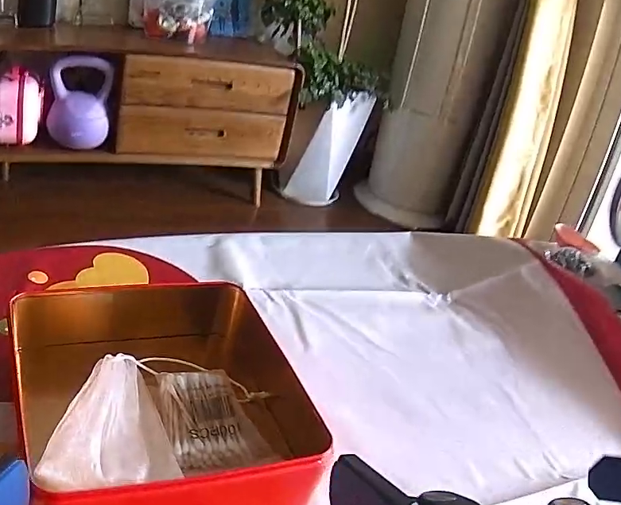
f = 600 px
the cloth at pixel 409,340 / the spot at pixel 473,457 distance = 14.4 centimeters
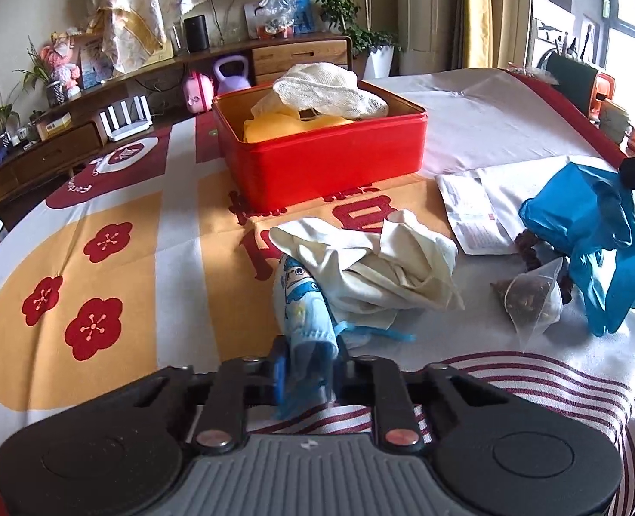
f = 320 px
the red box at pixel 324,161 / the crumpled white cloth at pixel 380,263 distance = 12.3 centimeters
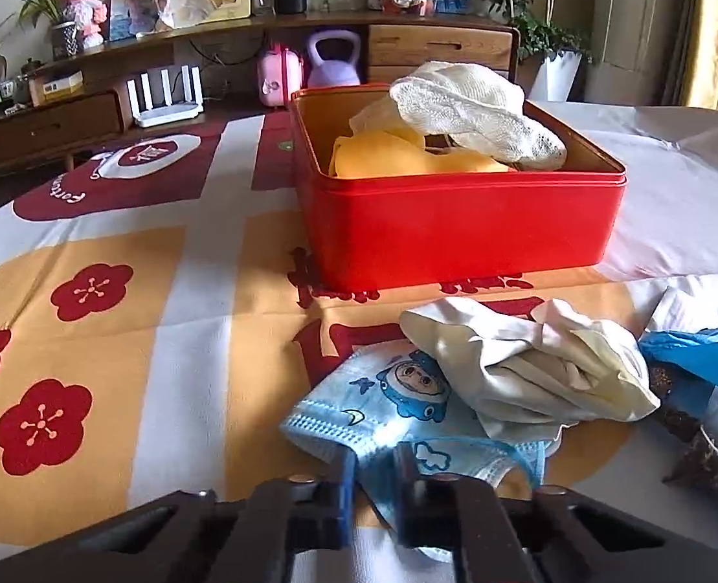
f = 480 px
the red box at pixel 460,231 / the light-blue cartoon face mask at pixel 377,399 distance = 11.2 centimeters
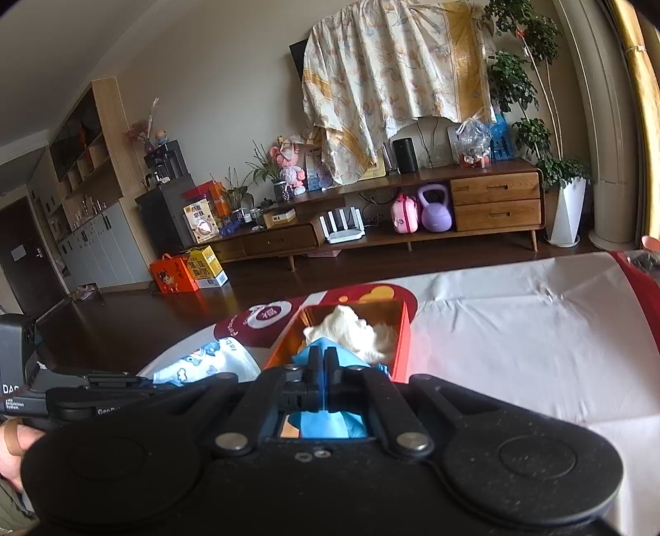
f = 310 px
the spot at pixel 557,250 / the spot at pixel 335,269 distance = 135.1 centimeters
